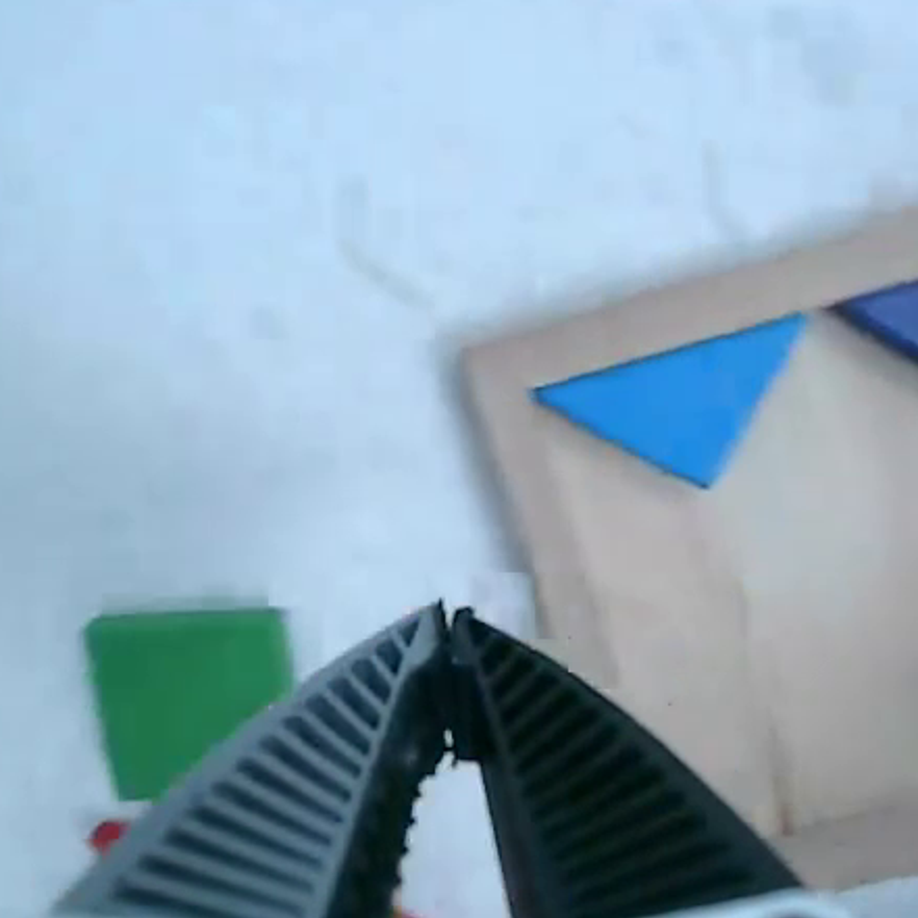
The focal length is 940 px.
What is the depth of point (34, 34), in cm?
15.1
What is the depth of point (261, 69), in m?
0.153
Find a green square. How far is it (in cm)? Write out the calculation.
Position in the image: (184, 690)
Endpoints: (96, 712), (293, 675)
Size in the image = √((293 − 96)² + (712 − 675)²) = 200 px
Real size ≈ 3.7 cm
Distance from the camera = focal length × real size ÷ size in the image = 940 × 3.7 ÷ 200 = 17.4 cm
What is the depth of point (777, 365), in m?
0.158
